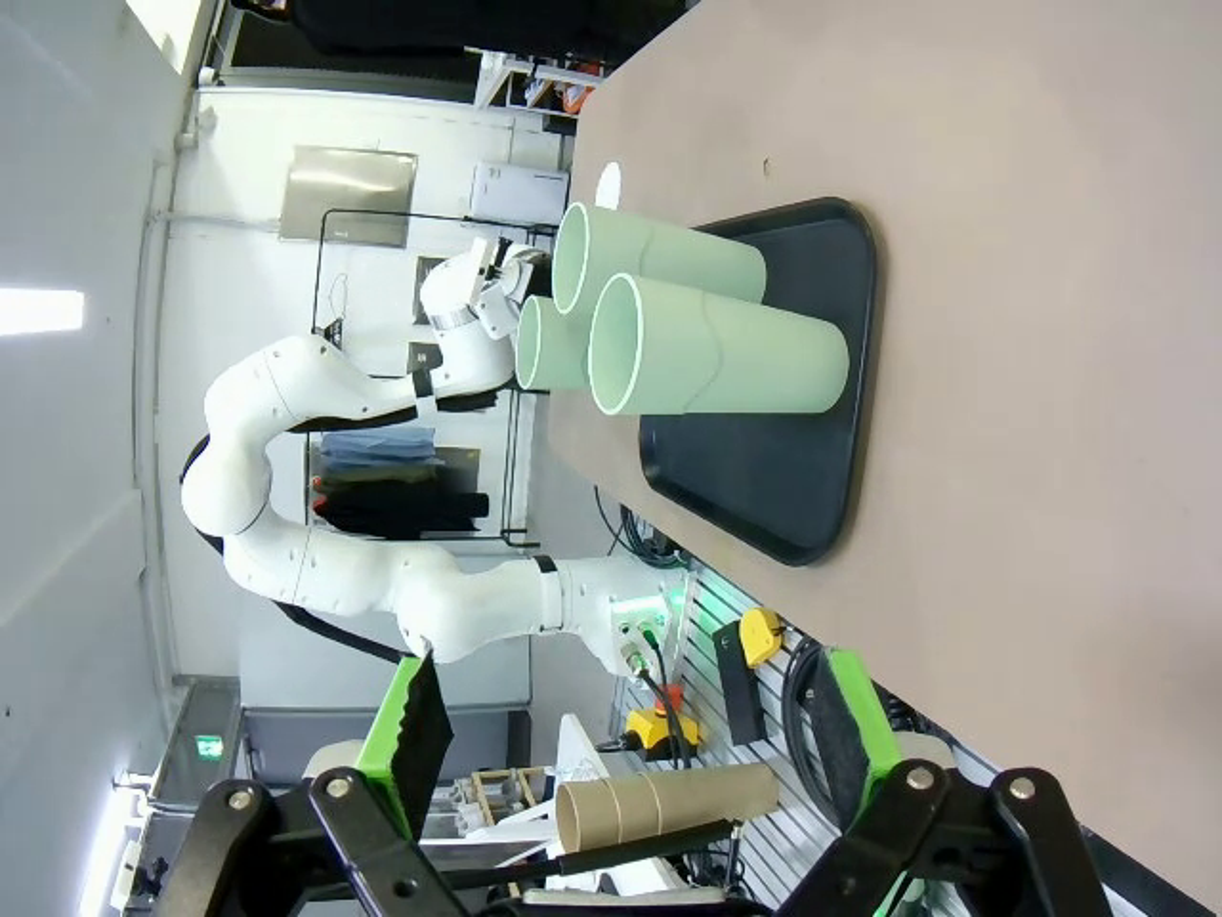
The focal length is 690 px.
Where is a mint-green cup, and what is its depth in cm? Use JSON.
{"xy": [676, 348], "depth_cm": 38.6}
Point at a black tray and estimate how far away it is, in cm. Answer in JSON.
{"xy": [766, 476], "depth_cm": 53.7}
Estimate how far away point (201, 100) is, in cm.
333.9
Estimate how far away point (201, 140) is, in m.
3.407
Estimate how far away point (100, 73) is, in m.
2.060
